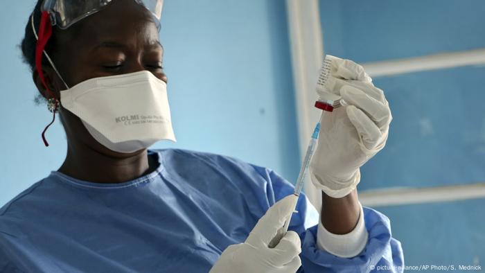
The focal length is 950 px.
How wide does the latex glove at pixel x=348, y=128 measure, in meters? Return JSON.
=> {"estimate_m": 0.080}
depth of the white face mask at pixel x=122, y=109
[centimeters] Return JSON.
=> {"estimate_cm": 120.2}
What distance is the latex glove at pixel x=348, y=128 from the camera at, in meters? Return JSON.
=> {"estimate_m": 1.147}
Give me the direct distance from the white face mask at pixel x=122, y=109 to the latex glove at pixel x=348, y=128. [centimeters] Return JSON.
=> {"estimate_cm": 28.7}
